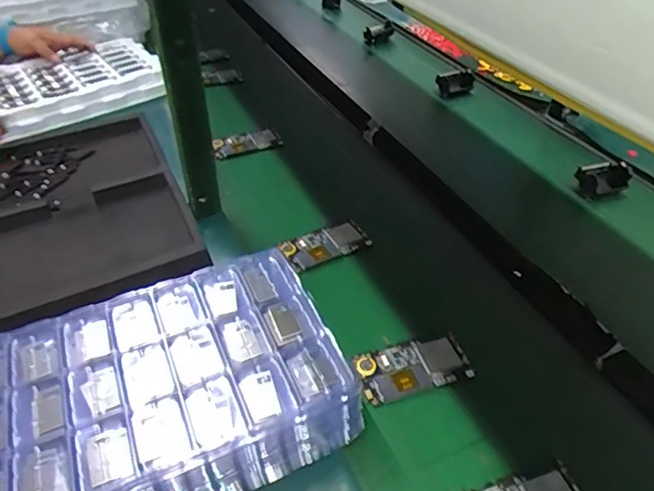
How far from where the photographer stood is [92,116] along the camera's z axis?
1.06 meters

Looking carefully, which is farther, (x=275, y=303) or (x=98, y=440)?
(x=275, y=303)

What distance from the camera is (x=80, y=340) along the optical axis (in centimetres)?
52.6

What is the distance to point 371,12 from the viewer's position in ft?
4.47

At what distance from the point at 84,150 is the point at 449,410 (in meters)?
0.75

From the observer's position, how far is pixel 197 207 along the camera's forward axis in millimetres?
763

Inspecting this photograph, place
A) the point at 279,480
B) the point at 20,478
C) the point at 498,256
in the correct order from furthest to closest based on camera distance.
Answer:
the point at 498,256
the point at 279,480
the point at 20,478

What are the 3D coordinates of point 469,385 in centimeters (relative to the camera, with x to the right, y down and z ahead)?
(15.2, 15.0, 56.7)

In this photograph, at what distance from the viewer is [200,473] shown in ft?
1.45

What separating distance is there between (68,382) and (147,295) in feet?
0.37

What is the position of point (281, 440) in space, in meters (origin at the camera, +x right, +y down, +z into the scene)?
(-0.040, 0.169, 0.459)

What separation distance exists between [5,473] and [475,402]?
0.43 meters

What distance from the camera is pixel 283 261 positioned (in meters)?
0.59

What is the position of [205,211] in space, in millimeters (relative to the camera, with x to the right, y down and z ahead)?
(-177, -49, 768)

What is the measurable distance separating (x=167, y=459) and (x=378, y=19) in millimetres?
1211

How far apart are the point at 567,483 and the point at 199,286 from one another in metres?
0.41

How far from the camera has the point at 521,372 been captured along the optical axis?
575mm

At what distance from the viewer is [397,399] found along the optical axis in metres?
0.55

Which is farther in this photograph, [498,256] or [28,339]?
[498,256]

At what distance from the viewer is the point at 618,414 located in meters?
0.55

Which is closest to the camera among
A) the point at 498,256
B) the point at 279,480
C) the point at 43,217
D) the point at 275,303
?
the point at 279,480

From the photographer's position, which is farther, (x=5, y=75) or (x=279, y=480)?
(x=5, y=75)

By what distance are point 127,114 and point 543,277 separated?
838 millimetres
